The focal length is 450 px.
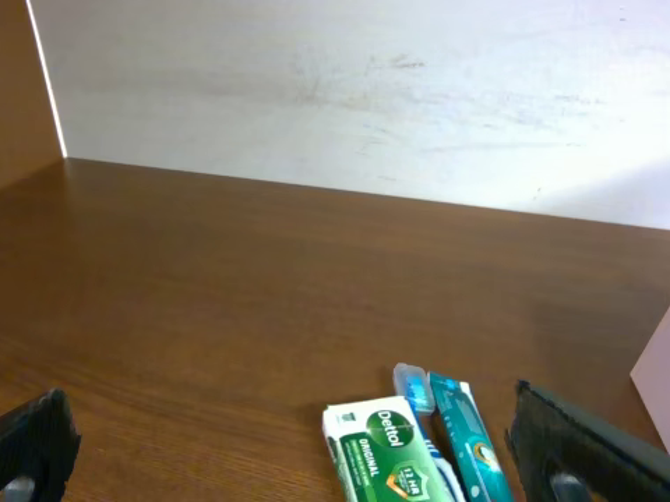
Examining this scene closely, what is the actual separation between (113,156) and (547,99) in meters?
0.637

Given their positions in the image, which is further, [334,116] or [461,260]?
[334,116]

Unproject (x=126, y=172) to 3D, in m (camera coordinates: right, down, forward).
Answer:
(-0.325, -0.123, 0.679)

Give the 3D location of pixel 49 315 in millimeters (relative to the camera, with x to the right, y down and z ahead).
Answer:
(-252, 57, 378)

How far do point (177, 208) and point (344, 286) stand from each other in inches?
10.59

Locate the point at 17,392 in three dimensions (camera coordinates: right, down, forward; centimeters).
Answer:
(-22.7, 10.2, 30.4)

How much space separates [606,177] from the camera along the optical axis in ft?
1.892

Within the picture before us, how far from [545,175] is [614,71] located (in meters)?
0.131

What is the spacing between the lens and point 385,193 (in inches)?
25.49

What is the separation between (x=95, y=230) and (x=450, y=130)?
454 mm

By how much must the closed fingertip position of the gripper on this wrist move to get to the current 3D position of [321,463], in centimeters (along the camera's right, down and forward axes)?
(0.0, 9.6, 18.0)

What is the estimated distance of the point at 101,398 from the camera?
0.306 m

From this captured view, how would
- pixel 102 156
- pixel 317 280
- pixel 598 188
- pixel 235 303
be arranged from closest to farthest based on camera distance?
1. pixel 235 303
2. pixel 317 280
3. pixel 598 188
4. pixel 102 156

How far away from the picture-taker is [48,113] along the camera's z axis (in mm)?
688

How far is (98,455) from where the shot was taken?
0.878ft

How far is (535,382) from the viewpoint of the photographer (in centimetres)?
34.6

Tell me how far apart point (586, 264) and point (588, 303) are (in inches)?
3.07

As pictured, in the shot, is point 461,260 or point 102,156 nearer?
point 461,260

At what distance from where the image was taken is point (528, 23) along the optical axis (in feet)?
1.690

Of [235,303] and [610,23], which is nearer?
[235,303]

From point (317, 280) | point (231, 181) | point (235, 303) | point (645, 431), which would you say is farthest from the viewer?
point (231, 181)

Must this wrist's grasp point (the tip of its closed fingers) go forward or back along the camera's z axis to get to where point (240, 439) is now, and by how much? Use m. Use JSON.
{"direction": "forward", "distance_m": 0.190}

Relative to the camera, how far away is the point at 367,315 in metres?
0.405

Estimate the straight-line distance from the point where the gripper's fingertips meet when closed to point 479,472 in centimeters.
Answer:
20.5

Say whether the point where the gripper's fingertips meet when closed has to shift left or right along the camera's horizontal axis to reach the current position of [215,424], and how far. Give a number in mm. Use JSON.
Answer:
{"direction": "left", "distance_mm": 71}

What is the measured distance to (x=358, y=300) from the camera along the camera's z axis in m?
0.425

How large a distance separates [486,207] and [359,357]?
0.354 metres
